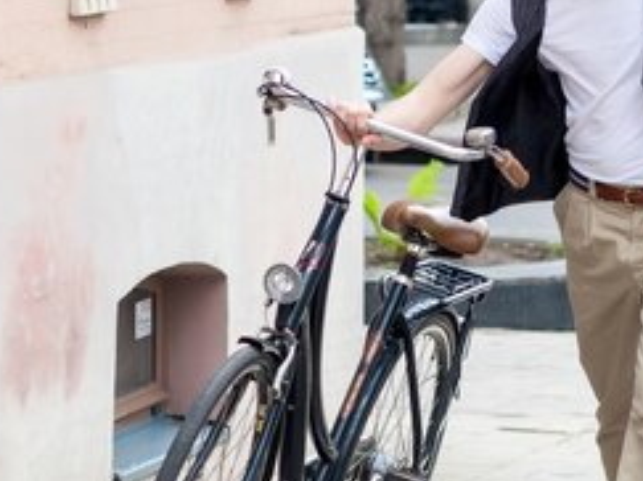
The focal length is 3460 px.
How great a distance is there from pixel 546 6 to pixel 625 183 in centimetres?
43

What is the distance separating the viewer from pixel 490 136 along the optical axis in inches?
289

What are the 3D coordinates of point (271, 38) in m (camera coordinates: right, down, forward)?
(-0.15, -0.62, 10.54)

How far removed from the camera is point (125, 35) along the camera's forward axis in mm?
9493

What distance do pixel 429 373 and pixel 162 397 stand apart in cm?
227

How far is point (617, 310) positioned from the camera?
24.7 feet

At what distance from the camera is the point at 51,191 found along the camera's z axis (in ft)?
29.3

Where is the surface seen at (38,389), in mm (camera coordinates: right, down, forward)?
(-725, 383, 8934)

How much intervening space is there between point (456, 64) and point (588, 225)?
0.48 meters

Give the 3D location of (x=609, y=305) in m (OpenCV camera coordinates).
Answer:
(0.63, 0.14, 7.53)

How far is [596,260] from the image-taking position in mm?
7485

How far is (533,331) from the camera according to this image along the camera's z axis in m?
14.0

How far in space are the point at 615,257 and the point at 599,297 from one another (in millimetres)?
117

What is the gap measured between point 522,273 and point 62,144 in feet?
17.5

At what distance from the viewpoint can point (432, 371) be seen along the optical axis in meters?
8.20

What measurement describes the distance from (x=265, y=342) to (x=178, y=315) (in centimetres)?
307

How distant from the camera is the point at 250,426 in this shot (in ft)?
23.7

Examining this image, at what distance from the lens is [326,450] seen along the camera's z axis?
7.60 metres
